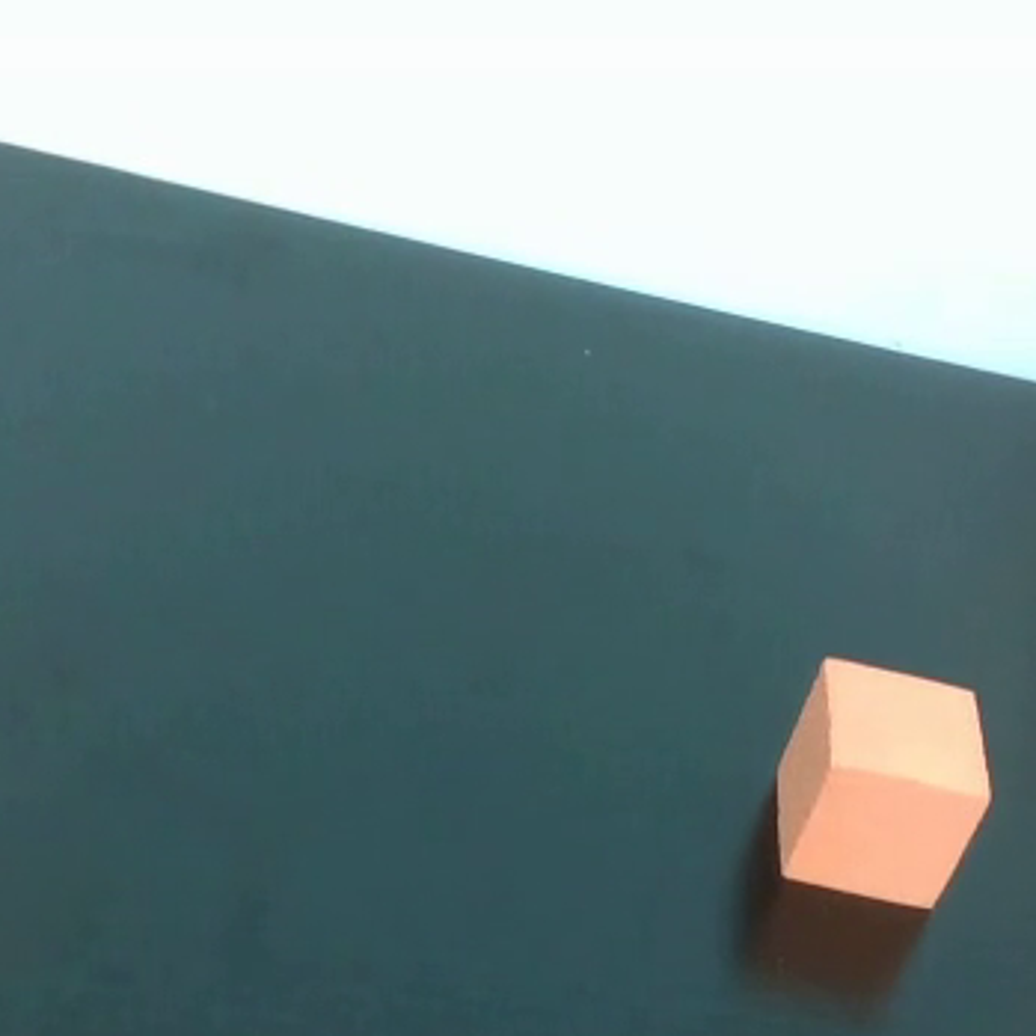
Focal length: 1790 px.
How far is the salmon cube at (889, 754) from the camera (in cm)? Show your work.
Actual size ≈ 5.3 cm
Edges: (857, 895), (908, 675)
Size in the image = √((908 − 857)² + (895 − 675)²) = 226 px
Distance from the camera = focal length × actual size ÷ size in the image = 1790 × 5.3 ÷ 226 = 42.0 cm
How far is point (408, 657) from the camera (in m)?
0.448
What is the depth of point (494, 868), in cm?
39.7
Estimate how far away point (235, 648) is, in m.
0.434
